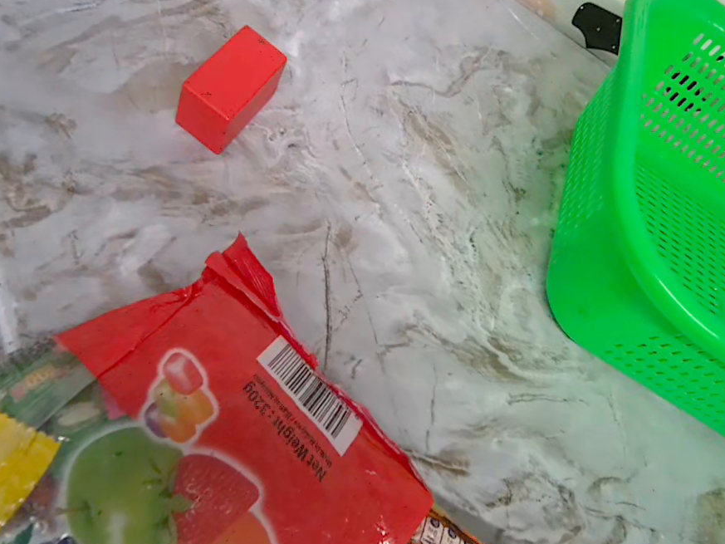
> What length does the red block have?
~6.1cm
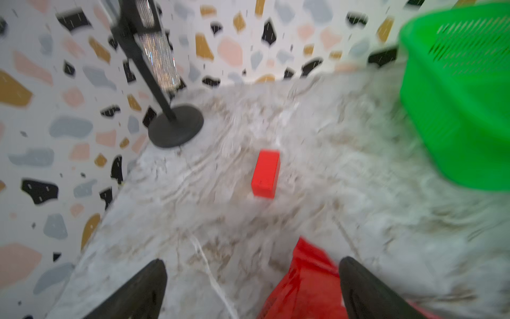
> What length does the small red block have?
~5.8cm
